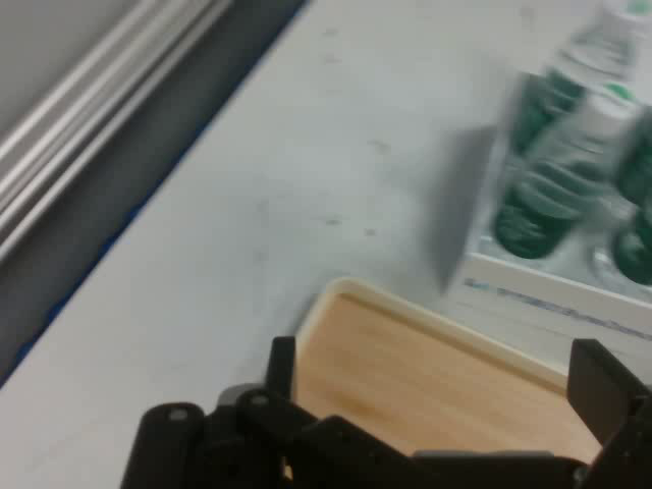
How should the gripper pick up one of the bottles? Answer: Grip it gently around the body and lift it straight up so its neighbours don't tip over.
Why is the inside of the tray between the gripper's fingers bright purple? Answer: It isn't purple; the inside of that tray is a light brown, wood-like colour.
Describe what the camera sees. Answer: A black gripper reaches in from the bottom of the view, over a shallow tan tray on a white, slightly marked surface. At the right, clear bottles with green labels stand in a pale open box. A metal rail or frame runs diagonally across the upper left corner.
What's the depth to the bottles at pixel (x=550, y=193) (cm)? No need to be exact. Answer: Looks like 44 centimeters.
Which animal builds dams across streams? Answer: The beaver
